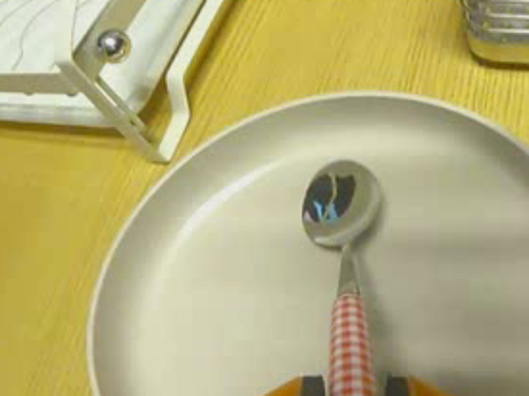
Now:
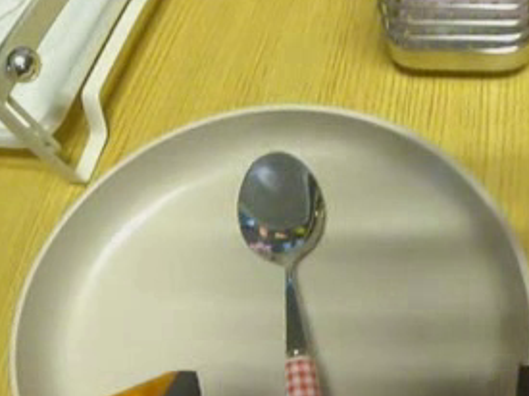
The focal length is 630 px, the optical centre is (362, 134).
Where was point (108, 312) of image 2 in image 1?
[182, 298]
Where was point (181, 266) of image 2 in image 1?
[251, 256]
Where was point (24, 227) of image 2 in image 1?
[103, 206]
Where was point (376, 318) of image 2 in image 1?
[450, 310]
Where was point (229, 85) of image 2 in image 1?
[310, 72]
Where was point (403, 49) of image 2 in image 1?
[481, 41]
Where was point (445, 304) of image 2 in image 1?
[518, 296]
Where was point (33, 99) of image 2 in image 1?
[120, 79]
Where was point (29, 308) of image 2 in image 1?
[107, 283]
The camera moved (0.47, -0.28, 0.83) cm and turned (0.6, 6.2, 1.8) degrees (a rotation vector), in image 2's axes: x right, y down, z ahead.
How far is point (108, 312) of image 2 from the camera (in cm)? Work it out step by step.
In image 1: (182, 298)
Lens distortion: too large to triangulate
Depth ≈ 24.4 cm
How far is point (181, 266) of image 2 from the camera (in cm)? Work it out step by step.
In image 1: (251, 256)
Lens distortion: too large to triangulate
Depth ≈ 25.3 cm
